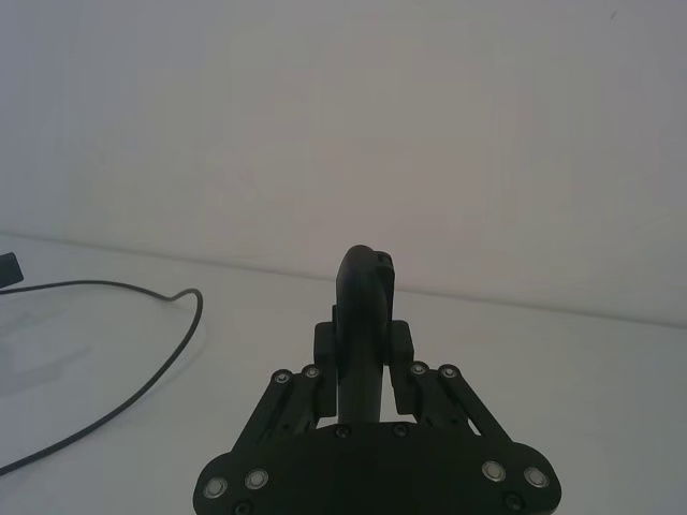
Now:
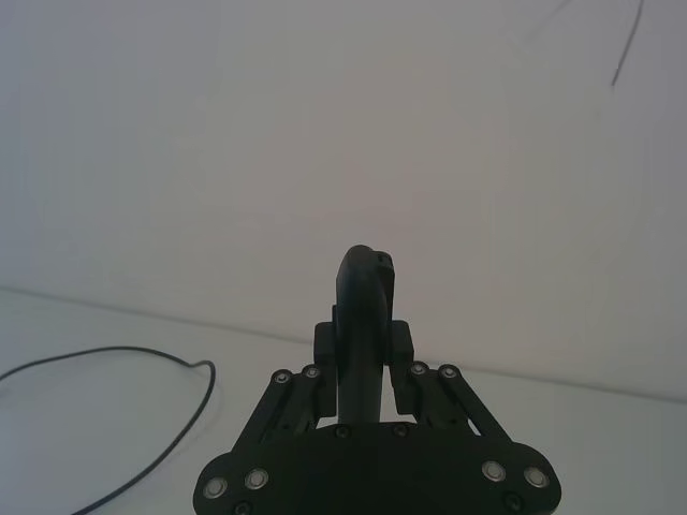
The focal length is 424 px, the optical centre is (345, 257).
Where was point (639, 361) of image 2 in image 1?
[636, 287]
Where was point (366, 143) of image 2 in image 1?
[365, 53]
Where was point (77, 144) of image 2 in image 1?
[37, 57]
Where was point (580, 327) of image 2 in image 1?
[580, 254]
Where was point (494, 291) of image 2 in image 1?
[494, 217]
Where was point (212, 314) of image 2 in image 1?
[194, 250]
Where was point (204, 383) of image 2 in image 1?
[187, 318]
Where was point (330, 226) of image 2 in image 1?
[323, 149]
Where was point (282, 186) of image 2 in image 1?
[272, 104]
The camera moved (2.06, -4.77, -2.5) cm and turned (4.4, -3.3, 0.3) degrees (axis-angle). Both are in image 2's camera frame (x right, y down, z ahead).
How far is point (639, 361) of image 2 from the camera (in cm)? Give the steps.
Same point in image 1: (636, 287)
Lens distortion: small
Without the rotation = (636, 287) rotated by (-4.4, 3.3, -0.3) degrees = (676, 320)
Disparity in y = 320 - 361 = -41 px
Pixels from centre = 320 - 257 = 63 px
Depth = (focal length * move down - pixels from centre * move ahead) / disparity = (424 * (-4.77) - 63 * (-2.5)) / (-41) = (-2022.48 - (-157.5)) / (-41) = -1864.98 / (-41) = 45.5 cm
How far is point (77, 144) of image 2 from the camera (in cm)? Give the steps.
Same point in image 1: (37, 57)
Lens distortion: small
Without the rotation = (37, 57) rotated by (-4.4, 3.3, -0.3) degrees = (81, 104)
Disparity in y = 104 - 144 = -40 px
Pixels from centre = 104 - 257 = -153 px
Depth = (focal length * move down - pixels from centre * move ahead) / disparity = (424 * (-4.77) - (-153) * (-2.5)) / (-40) = (-2022.48 - 382.5) / (-40) = -2404.98 / (-40) = 60.1 cm
